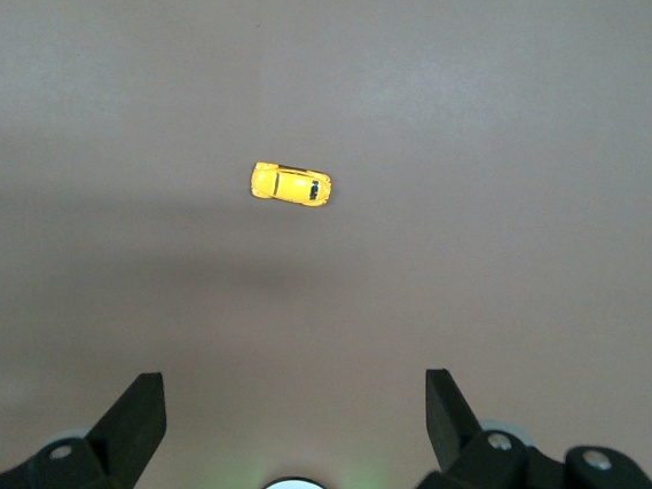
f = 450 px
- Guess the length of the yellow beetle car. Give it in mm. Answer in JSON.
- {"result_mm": 105}
